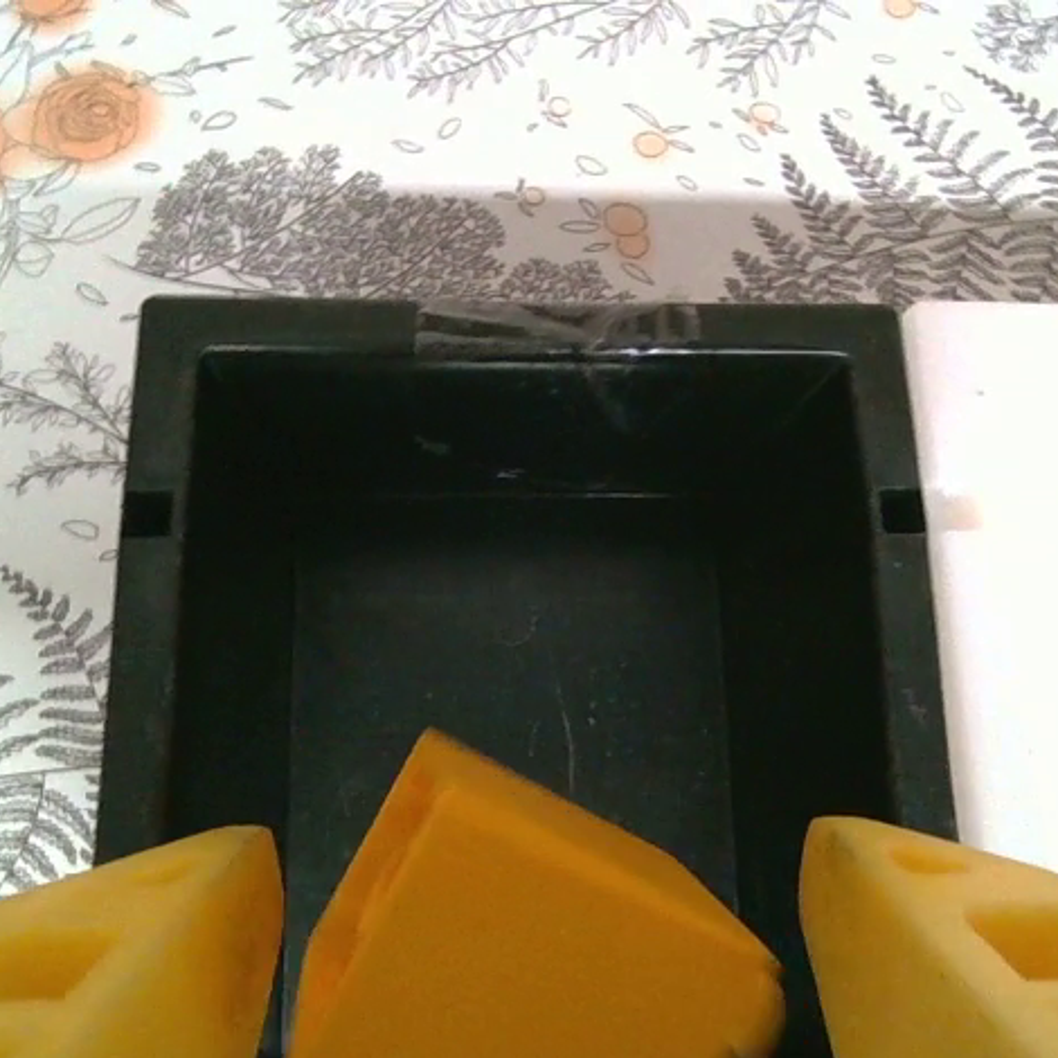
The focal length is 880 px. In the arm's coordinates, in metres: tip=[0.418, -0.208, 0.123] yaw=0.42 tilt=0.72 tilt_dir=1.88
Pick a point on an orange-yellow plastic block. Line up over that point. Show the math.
Orange-yellow plastic block: pixel (503, 935)
Where the gripper would land: (540, 862)
Gap right in the picture ≈ -0.004 m
Gap up in the picture ≈ -0.007 m
Picture right, in the arm's axes = (cos(yaw), sin(yaw)) = (cos(0.42), sin(0.42)) = (0.913, 0.408)
Picture up, in the arm's axes = (-sin(yaw), cos(yaw)) = (-0.408, 0.913)
Move = gap right × picture right + gap up × picture up = -0.004 × (0.913, 0.408) + (-0.007) × (-0.408, 0.913) = (-0.001, -0.008) m
Target = tip + move = (0.418, -0.208) + (-0.001, -0.008) = (0.417, -0.216) m
Distance to move = √((-0.001)² + (-0.008)²) = 0.008 m
Already lined up (within 0.02 m)? 0.008 < 0.02, so yes
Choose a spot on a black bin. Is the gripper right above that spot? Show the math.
Black bin: pixel (608, 545)
Where the gripper would land: (540, 862)
Gap right in the picture ≈ 0.028 m
Gap up in the picture ≈ 0.061 m
Picture right, in the arm's axes = (cos(yaw), sin(yaw)) = (cos(0.42), sin(0.42)) = (0.913, 0.408)
Picture up, in the arm's axes = (-sin(yaw), cos(yaw)) = (-0.408, 0.913)
Move = gap right × picture right + gap up × picture up = 0.028 × (0.913, 0.408) + 0.061 × (-0.408, 0.913) = (0.001, 0.067) m
Target = tip + move = (0.418, -0.208) + (0.001, 0.067) = (0.419, -0.141) m
Distance to move = √(0.001² + 0.067²) = 0.067 m
Lined up (within 0.02 m)? 0.067 ≥ 0.02, so no
